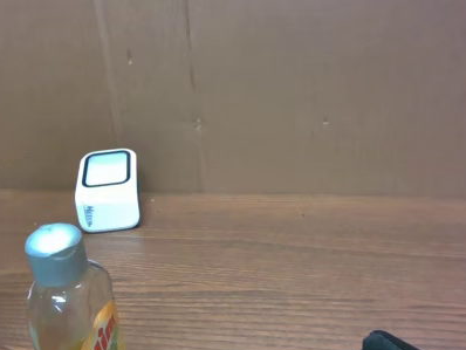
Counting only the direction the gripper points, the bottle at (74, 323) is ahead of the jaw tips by 9.5 centimeters.
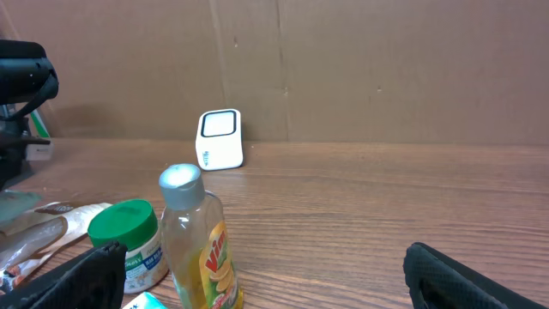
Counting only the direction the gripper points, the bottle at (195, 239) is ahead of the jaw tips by 9.5 centimeters.
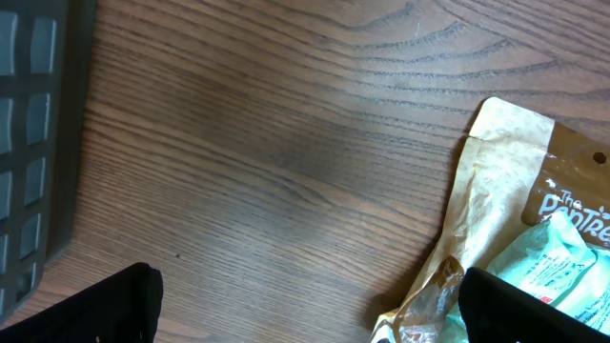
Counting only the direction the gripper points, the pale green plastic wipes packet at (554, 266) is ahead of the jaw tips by 4.8 centimeters.
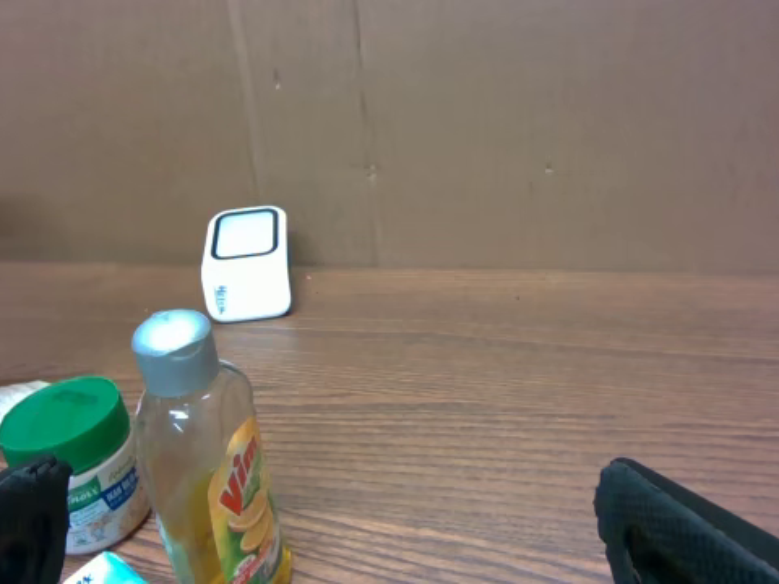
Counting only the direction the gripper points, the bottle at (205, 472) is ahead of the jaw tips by 9.3 centimeters.
